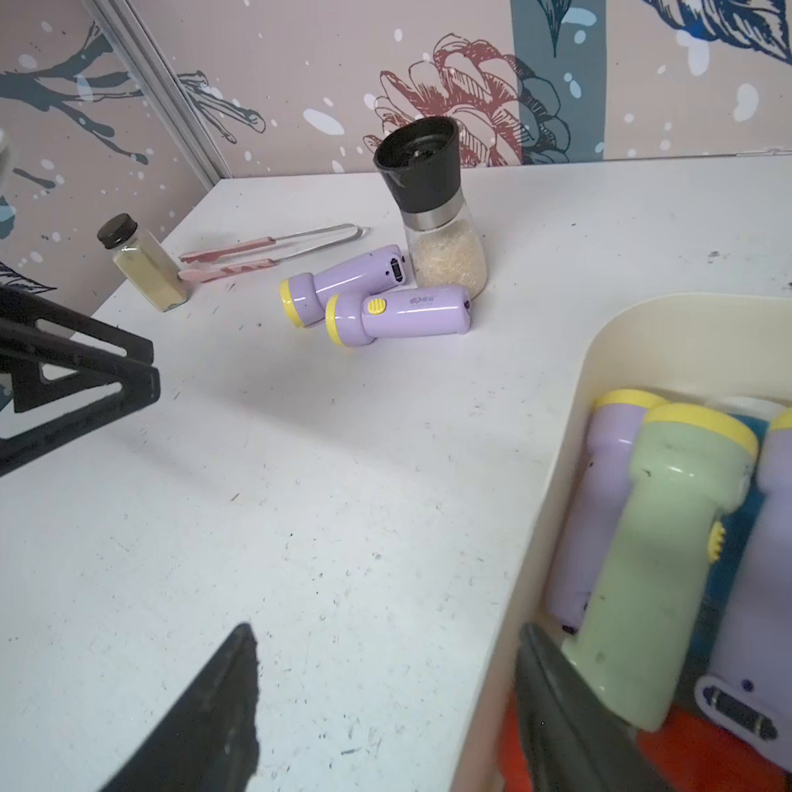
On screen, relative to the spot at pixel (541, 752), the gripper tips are higher.
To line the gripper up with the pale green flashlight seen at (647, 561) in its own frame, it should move 104 millimetres right and 49 millimetres down.
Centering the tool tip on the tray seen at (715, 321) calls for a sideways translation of 171 millimetres right.
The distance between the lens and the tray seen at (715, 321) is 234 millimetres.
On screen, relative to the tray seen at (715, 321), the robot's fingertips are lower.
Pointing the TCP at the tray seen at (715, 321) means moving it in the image up.
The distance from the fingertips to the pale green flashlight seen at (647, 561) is 134 millimetres.
